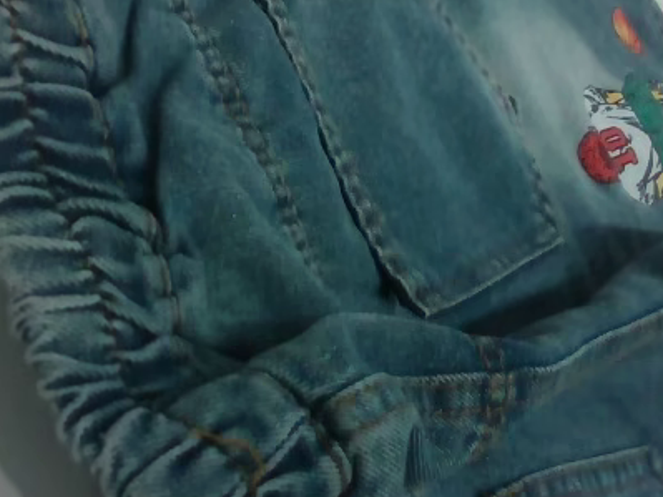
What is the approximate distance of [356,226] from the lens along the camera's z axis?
0.323m

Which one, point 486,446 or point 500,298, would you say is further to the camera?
point 500,298

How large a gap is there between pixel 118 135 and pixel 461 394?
0.345ft

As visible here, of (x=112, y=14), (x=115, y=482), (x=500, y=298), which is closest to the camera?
(x=115, y=482)

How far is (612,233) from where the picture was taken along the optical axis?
0.488 meters

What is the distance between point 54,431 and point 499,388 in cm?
11.9

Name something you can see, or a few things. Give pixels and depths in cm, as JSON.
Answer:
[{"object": "crumpled waist", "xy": [62, 248], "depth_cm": 20.1}]

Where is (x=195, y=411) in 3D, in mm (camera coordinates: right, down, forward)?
(-27, 33, 201)

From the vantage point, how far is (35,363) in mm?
190

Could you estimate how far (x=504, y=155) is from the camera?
0.427 meters

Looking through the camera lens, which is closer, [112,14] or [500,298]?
[112,14]

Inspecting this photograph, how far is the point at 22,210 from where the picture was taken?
0.649ft

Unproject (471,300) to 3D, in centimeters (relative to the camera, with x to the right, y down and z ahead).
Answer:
(4.8, 1.8, 35.4)

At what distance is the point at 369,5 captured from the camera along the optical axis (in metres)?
0.385

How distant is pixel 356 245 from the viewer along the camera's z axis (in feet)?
1.040

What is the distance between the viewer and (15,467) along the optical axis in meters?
0.195

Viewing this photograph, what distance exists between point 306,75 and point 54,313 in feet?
0.515

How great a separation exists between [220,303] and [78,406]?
0.168 feet
